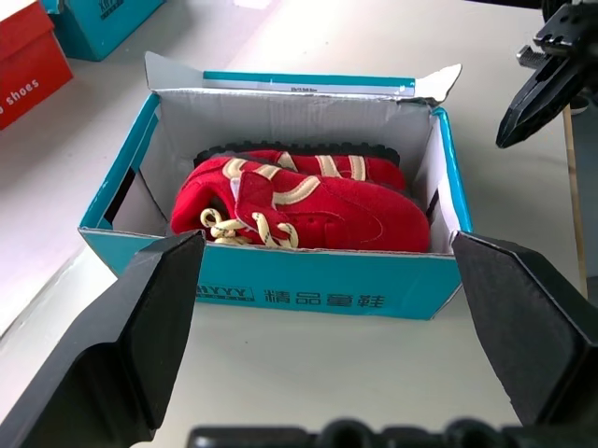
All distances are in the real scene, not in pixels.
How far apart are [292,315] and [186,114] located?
16.9cm

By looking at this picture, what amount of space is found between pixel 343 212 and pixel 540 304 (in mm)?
157

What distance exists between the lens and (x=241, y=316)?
0.254m

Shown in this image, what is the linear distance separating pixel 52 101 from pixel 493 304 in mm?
492

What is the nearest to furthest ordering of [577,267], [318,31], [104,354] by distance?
[104,354]
[577,267]
[318,31]

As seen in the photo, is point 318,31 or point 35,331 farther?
point 318,31

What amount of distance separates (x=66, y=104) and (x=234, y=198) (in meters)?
0.318

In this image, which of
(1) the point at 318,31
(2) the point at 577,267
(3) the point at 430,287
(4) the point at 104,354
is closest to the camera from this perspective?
(4) the point at 104,354

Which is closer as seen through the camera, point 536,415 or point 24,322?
point 536,415

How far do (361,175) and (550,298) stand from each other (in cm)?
20.0

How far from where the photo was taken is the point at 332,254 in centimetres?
19.3

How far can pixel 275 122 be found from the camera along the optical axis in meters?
0.283

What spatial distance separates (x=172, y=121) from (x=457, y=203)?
0.694 feet

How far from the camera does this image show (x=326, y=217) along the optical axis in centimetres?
22.0

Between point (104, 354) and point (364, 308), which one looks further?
point (364, 308)

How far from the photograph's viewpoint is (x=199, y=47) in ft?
1.577

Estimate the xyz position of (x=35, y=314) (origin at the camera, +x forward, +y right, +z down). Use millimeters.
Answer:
(262, -189, 64)

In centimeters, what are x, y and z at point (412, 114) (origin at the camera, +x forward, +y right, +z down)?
(26.1, 8.0, -7.9)

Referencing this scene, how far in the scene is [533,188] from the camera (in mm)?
321

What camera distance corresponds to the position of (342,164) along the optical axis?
268 mm

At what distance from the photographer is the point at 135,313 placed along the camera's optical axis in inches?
2.48

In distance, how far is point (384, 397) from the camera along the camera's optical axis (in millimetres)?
222

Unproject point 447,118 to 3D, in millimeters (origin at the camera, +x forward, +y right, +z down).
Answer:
(248, 100, -73)
